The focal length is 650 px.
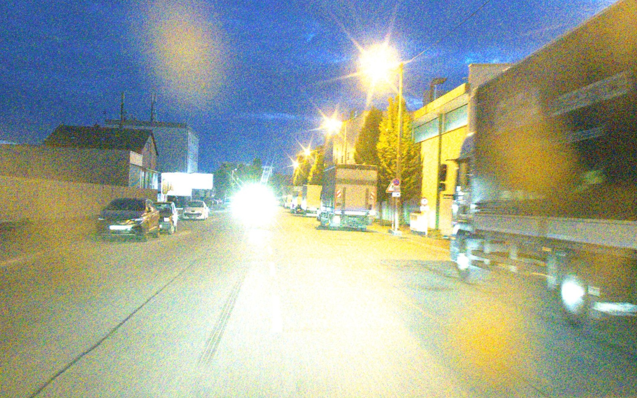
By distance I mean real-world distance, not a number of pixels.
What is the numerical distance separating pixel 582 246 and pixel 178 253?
12689mm

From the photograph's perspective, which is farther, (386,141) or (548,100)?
(386,141)

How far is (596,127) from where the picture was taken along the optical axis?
7988 mm

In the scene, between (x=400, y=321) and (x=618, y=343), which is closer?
(x=618, y=343)

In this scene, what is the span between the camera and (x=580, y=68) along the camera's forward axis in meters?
8.56

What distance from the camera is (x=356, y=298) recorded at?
419 inches

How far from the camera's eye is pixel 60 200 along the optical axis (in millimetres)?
33991

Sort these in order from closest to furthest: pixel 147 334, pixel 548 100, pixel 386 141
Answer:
1. pixel 147 334
2. pixel 548 100
3. pixel 386 141

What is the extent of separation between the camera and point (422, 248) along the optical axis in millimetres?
23701

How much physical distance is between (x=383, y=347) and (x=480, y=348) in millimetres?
1096

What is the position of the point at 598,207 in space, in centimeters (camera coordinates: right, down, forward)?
(340, 10, 784)

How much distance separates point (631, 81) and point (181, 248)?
15852 millimetres

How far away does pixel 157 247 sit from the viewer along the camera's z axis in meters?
21.0

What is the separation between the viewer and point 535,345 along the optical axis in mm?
7318

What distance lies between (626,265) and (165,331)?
5.78 meters

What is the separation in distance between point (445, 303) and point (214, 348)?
4.62 meters

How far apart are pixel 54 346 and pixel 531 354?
512cm

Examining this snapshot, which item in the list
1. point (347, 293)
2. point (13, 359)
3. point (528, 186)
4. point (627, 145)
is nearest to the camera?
point (13, 359)

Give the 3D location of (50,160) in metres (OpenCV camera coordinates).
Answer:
(-26.85, -3.67, 64.85)

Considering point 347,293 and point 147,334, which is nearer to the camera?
point 147,334

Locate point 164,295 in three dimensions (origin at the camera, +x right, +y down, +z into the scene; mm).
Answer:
(-2532, 1513, 10635)

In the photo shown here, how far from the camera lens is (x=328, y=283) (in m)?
12.6

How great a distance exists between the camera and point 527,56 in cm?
1032
